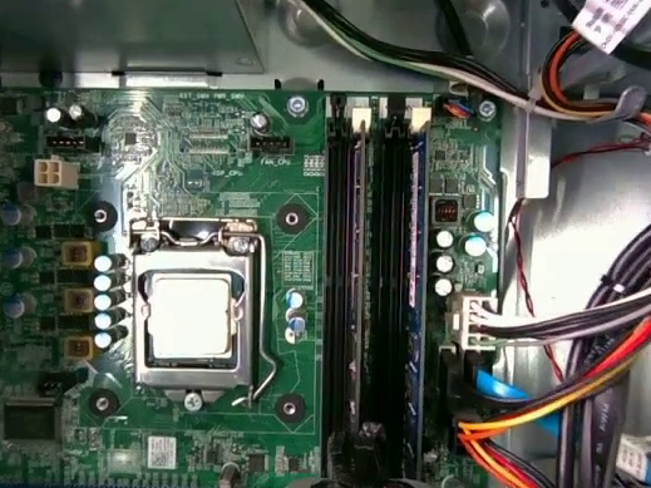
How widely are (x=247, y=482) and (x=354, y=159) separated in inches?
5.28

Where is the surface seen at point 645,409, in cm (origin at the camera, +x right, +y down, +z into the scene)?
(14.1, 7.3, 21.5)

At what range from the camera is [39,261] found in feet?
0.641

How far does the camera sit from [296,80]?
203 mm

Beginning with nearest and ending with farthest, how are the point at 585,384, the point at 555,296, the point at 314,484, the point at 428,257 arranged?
1. the point at 314,484
2. the point at 585,384
3. the point at 428,257
4. the point at 555,296

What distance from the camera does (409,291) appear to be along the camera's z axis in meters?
0.181

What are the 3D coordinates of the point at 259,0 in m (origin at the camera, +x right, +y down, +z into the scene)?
(-0.024, -0.087, 0.179)

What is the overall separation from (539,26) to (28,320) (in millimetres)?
234

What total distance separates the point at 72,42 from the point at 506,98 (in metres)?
0.154

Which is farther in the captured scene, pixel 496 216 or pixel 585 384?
pixel 496 216

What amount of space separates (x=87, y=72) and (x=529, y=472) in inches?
8.65

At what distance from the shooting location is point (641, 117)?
0.166 m

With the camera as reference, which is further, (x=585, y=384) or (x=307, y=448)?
(x=307, y=448)

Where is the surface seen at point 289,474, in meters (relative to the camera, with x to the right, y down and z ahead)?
(-0.015, 0.093, 0.196)

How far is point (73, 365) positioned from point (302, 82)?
14.7 centimetres

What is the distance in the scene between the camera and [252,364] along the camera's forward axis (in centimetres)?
19.2

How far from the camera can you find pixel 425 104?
19.3 cm

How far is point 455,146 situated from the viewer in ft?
0.633

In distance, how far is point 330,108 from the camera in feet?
0.631

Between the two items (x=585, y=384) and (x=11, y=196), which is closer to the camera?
(x=585, y=384)

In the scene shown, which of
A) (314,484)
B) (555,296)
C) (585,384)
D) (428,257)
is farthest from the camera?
(555,296)

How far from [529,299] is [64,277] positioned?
182 mm

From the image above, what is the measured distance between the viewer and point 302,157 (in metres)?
0.194
